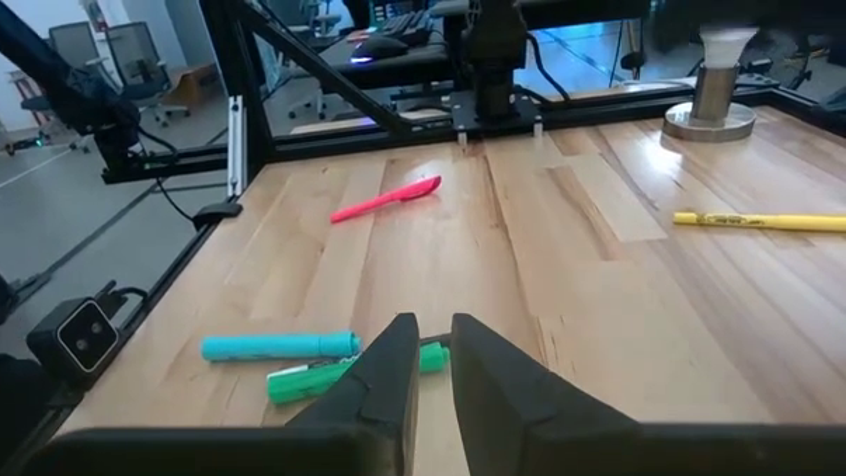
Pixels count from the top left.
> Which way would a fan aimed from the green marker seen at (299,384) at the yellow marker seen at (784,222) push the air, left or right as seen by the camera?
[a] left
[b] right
b
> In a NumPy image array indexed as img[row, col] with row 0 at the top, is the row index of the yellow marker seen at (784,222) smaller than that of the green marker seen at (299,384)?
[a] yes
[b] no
a
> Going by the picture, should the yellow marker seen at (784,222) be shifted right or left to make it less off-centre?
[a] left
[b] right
a
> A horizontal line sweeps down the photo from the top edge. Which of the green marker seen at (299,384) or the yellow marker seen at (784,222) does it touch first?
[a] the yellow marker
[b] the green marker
a
